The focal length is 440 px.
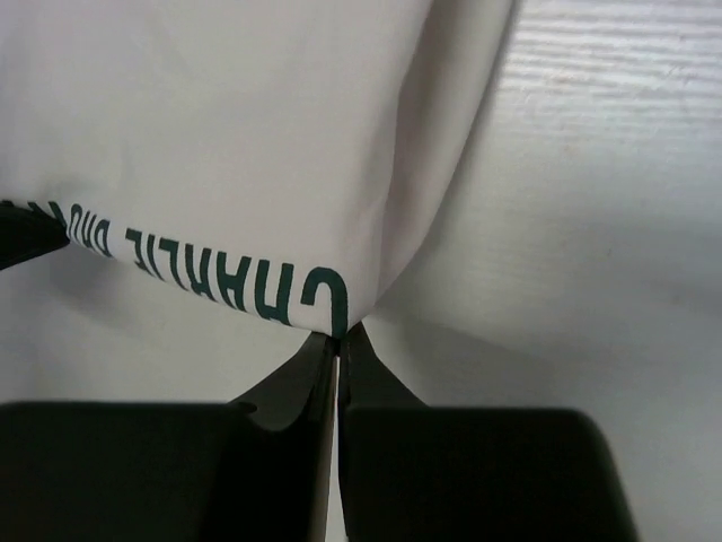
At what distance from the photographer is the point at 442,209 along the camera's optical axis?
160 mm

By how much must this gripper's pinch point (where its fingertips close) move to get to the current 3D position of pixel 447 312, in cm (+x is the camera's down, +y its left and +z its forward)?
(-0.4, -3.9, 1.8)

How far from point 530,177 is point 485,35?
4.6 cm

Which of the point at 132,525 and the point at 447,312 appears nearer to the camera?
the point at 132,525

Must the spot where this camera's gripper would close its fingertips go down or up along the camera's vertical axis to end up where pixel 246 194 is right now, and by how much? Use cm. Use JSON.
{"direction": "up", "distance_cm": 4.8}

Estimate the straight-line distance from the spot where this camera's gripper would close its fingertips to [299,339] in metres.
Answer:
0.06

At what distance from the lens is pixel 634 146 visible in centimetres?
12.9

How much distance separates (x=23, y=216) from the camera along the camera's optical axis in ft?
0.70

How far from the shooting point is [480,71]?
138mm

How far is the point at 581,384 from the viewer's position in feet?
0.49

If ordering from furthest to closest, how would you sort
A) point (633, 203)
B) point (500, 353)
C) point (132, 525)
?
point (500, 353) → point (633, 203) → point (132, 525)

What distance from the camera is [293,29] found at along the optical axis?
0.16 metres

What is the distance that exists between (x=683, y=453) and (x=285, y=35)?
0.20 m

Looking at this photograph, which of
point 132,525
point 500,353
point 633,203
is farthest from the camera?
point 500,353

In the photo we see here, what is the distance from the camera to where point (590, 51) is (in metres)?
0.13

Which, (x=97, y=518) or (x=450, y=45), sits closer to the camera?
(x=97, y=518)

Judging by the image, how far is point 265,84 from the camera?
0.545 ft

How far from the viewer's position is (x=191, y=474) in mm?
31

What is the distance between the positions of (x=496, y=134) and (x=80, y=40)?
0.20 m

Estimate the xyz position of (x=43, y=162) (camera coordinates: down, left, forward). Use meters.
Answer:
(-0.059, 0.163, 0.224)

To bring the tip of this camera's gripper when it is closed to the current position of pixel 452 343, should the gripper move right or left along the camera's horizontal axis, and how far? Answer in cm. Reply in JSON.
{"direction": "right", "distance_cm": 4.1}

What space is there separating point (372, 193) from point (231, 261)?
5.6cm

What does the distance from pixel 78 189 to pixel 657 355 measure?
25.4cm

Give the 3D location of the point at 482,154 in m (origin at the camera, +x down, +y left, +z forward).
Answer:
(-0.042, -0.041, 0.149)

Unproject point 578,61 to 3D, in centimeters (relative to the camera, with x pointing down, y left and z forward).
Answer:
(-6.4, -6.5, 13.0)
